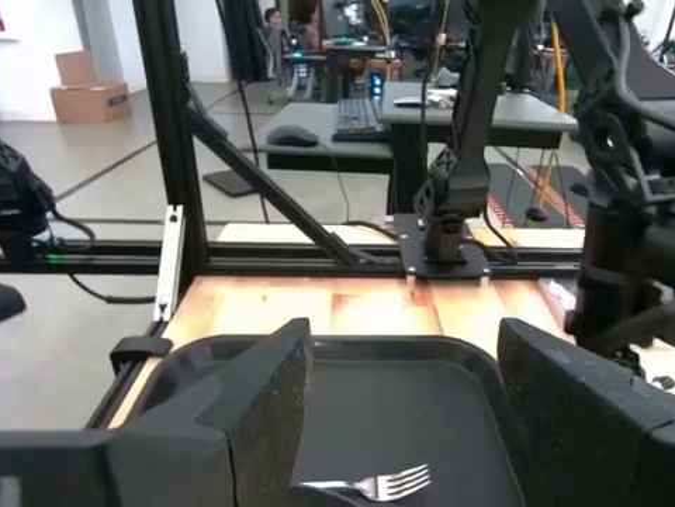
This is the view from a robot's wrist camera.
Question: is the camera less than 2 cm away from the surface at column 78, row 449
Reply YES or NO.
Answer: NO

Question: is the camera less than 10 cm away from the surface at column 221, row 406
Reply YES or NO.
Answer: YES

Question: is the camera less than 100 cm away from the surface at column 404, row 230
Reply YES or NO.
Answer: YES

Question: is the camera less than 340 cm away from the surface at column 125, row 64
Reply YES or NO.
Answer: NO

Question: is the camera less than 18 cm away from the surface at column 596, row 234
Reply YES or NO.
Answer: NO

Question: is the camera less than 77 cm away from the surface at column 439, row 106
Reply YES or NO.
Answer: NO

